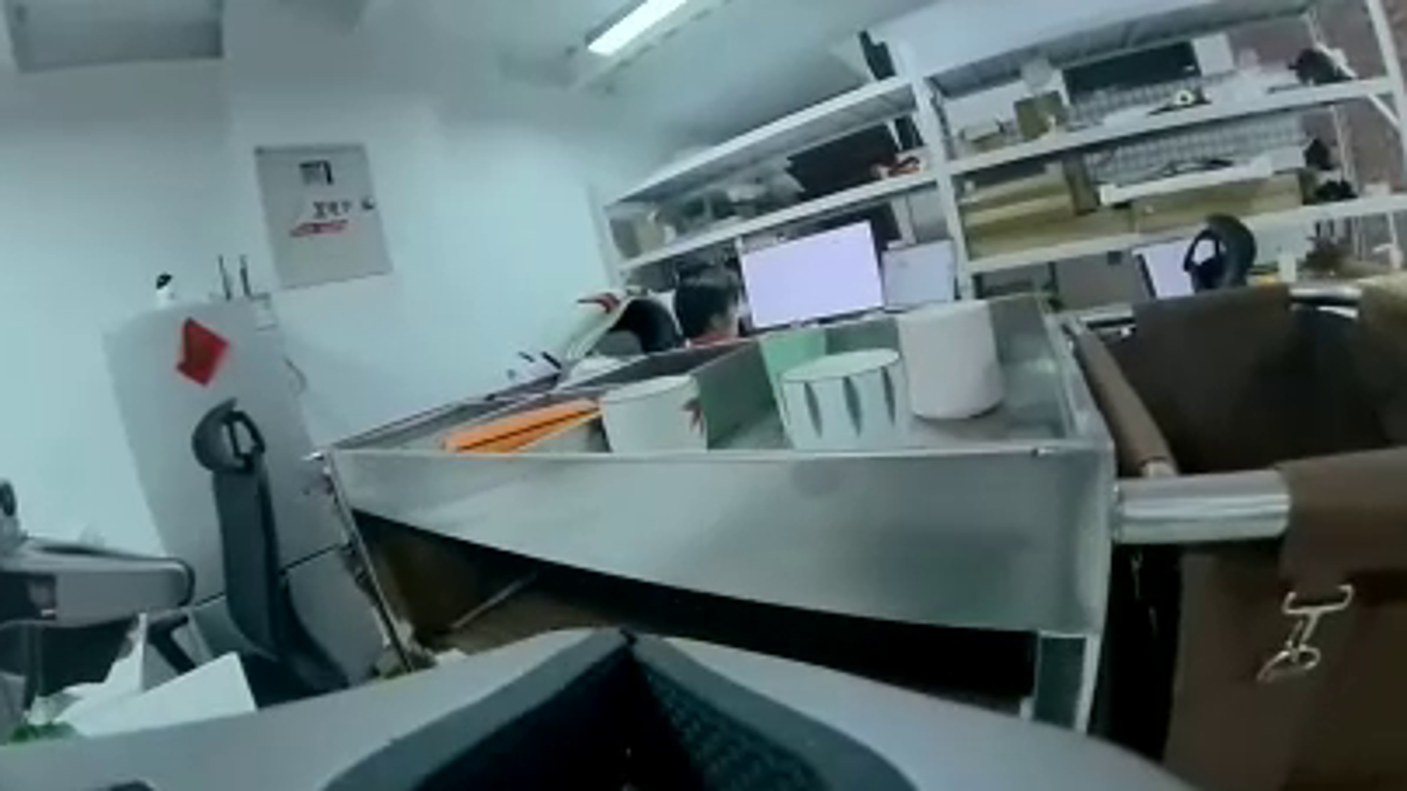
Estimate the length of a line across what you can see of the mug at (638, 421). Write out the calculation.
Real span ≈ 7.1 cm
Edge pixels: (602, 428), (698, 412)
Span in the image = sqrt((698 - 602)^2 + (428 - 412)^2) = 97 px
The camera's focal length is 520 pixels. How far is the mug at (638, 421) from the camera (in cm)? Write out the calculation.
Depth = focal length * real span / span in the image = 520 * 7.1 / 97 = 38.1 cm
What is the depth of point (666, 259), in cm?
323.4
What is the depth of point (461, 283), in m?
2.320
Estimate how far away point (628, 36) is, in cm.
223.3
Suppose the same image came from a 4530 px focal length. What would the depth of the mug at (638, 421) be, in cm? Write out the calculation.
Depth = focal length * real span / span in the image = 4530 * 7.1 / 97 = 331.6 cm
